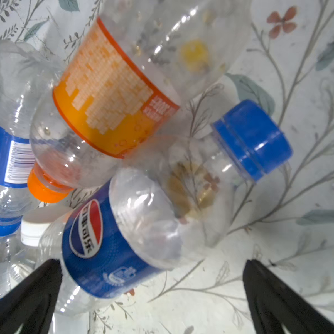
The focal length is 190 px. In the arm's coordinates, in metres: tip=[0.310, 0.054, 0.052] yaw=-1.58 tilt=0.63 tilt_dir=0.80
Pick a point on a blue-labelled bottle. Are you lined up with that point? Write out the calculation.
Blue-labelled bottle: at (115, 246)
Spot straight below the gripper: (151, 269)
Offset right in the image: about -0.008 m
Offset up in the image: about 0.017 m
Image right, in the arm's axes = (cos(yaw), sin(yaw)) = (cos(-1.58), sin(-1.58)) = (-0.009, -1.000)
Image up, in the arm's axes = (-sin(yaw), cos(yaw)) = (1.000, -0.009)
Move = offset right * image right + offset up * image up = -0.008 * (-0.009, -1.000) + 0.017 * (1.000, -0.009) = (0.017, 0.008) m
Goal = tip + move = (0.310, 0.054) + (0.017, 0.008) = (0.327, 0.062) m
Length of the move = sqrt(0.017^2 + 0.008^2) = 0.019 m
Lined up (within 0.02 m)? 0.019 < 0.02, so yes
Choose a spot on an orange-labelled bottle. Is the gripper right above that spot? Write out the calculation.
Orange-labelled bottle: at (110, 86)
Spot straight below the gripper: (151, 269)
Offset right in the image: about -0.008 m
Offset up in the image: about 0.080 m
Image right, in the arm's axes = (cos(yaw), sin(yaw)) = (cos(-1.58), sin(-1.58)) = (-0.009, -1.000)
Image up, in the arm's axes = (-sin(yaw), cos(yaw)) = (1.000, -0.009)
Move = offset right * image right + offset up * image up = -0.008 * (-0.009, -1.000) + 0.080 * (1.000, -0.009) = (0.080, 0.007) m
Goal = tip + move = (0.310, 0.054) + (0.080, 0.007) = (0.390, 0.061) m
Length of the move = sqrt(0.080^2 + 0.007^2) = 0.080 m
Lined up (within 0.02 m)? 0.080 >= 0.02, so no
